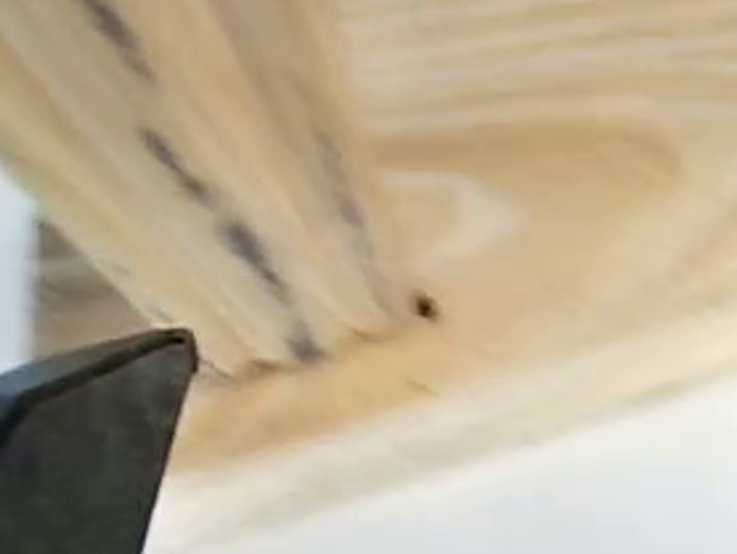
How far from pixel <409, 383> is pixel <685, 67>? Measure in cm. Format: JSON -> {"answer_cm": 11.2}
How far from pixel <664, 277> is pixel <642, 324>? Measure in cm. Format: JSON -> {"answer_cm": 1.3}
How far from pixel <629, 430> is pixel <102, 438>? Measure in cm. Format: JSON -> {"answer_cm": 10.5}
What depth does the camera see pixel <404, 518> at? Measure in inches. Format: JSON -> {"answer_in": 6.1}
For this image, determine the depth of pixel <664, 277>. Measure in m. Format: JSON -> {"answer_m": 0.159}
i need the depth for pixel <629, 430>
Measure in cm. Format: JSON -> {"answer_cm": 15.5}
